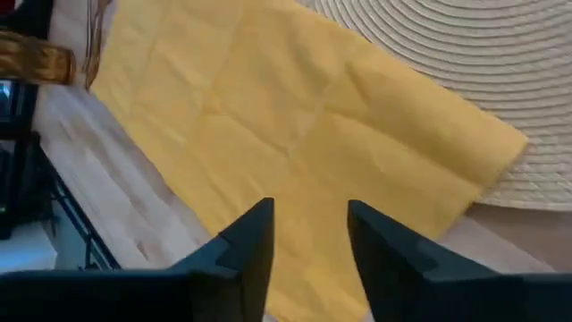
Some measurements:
Give me the range from the camera to the surface at (x=184, y=102). Answer in inches. Number only.
12.4

depth check: the surface at (x=360, y=241) vs the surface at (x=372, y=84), which is farther
surface at (x=372, y=84)

How far into the scene is the surface at (x=327, y=283), counting from the camera, in inches? Number only.
9.2

Depth reading at the surface at (x=314, y=165), in inches? Number only.
9.3

